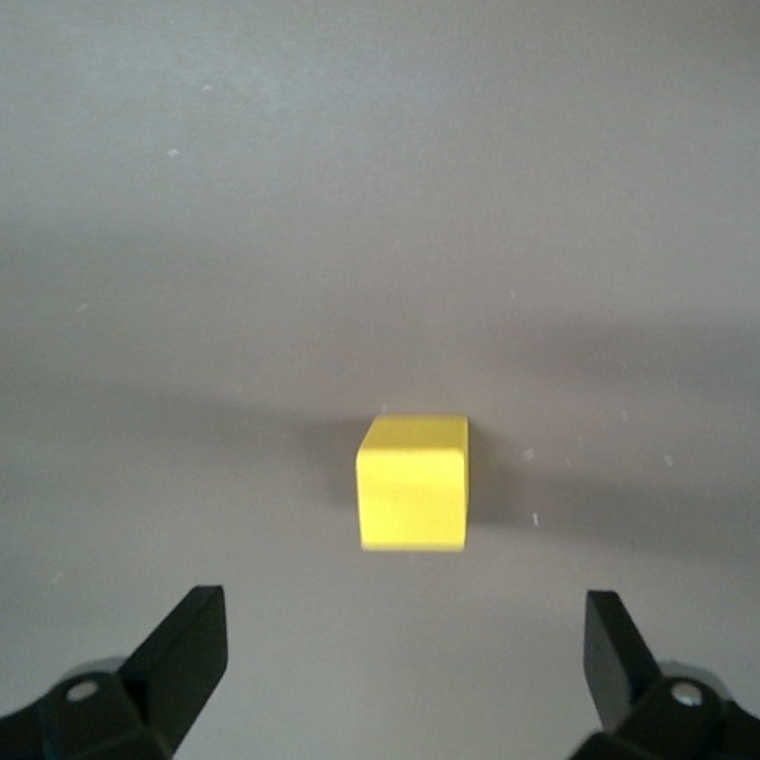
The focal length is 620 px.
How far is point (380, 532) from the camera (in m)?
0.281
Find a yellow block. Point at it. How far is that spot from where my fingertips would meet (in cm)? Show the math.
Where the fingertips would meet: pixel (411, 605), depth ≈ 16.4 cm
Yellow block: pixel (410, 458), depth ≈ 27.1 cm
Forward = object depth − fingertip depth = 27.1 − 16.4 = 10.7 cm
Right of the fingertips ≈ -0.7 cm
Down from the fingertips ≈ -2.6 cm
Total distance = √(forward² + right² + down²) = √(10.7² + (-0.7)² + (-2.6)²) = 11.0 cm
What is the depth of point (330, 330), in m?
0.311
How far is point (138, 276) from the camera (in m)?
0.308
